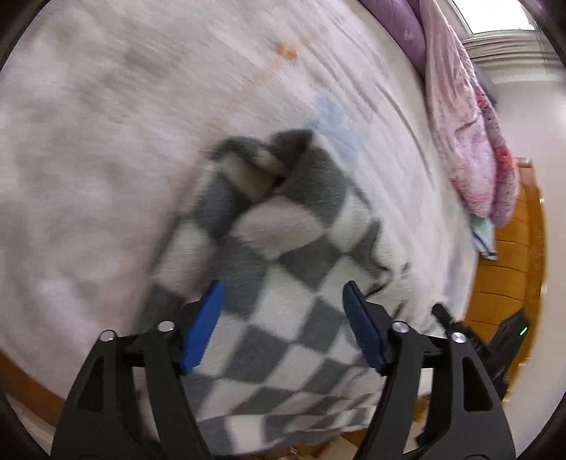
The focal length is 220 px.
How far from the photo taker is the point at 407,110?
1.183 ft

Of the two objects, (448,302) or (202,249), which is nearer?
(202,249)

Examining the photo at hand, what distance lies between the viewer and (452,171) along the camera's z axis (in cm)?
48.5

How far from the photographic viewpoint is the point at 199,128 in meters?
0.157

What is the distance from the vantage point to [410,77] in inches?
15.27

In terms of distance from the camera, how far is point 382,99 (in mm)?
300

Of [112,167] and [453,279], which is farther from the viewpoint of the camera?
[453,279]

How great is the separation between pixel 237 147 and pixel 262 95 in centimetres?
6.9

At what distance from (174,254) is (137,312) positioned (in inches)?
2.35

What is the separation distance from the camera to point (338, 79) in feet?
0.796

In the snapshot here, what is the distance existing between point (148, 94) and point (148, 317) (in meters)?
0.179

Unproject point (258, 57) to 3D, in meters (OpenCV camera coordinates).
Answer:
(-0.027, -0.178, 0.174)

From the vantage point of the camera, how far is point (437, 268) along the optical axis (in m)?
0.484

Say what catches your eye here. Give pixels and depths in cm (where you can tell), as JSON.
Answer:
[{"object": "grey-and-white checkered fleece garment", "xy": [283, 247]}, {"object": "purple pillow", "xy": [406, 28]}, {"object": "white printed bedsheet", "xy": [141, 124], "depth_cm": 13.0}, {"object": "pink quilt", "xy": [470, 141]}, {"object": "green light", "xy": [523, 331]}]

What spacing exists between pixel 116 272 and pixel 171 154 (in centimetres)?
10.3

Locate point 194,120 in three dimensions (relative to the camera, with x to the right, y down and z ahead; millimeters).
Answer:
(-75, -89, 153)

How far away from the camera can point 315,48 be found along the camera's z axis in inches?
8.20

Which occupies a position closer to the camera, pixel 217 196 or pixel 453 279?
pixel 217 196
